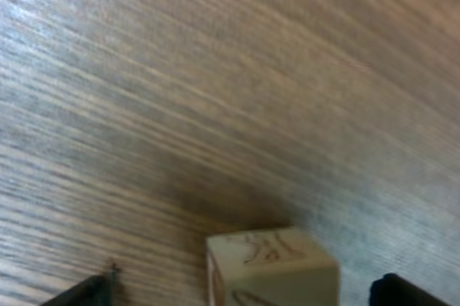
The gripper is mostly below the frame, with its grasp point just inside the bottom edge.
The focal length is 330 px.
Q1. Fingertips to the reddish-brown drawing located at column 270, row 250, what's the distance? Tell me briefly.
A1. 1.8 centimetres in a straight line.

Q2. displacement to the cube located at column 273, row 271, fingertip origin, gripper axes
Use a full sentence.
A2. Go 0.8 centimetres to the right, 2.0 centimetres up and 1.3 centimetres back.

